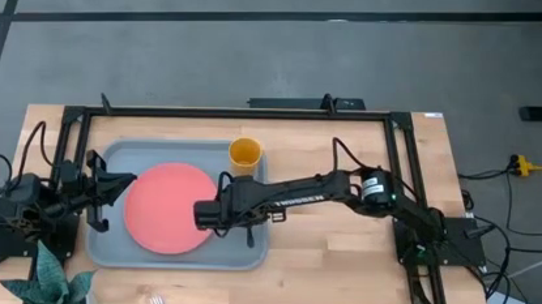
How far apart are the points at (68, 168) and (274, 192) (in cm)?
39.6
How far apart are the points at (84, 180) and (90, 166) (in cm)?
4.2
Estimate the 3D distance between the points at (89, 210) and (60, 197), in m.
0.090
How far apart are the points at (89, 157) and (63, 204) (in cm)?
11.0
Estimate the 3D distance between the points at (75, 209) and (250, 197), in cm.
35.6
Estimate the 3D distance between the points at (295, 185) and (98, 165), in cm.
42.2
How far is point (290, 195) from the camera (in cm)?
75.9
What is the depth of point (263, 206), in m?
0.774
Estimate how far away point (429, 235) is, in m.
0.901
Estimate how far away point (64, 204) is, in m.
0.827
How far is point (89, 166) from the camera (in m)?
0.870
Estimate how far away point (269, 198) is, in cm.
77.3
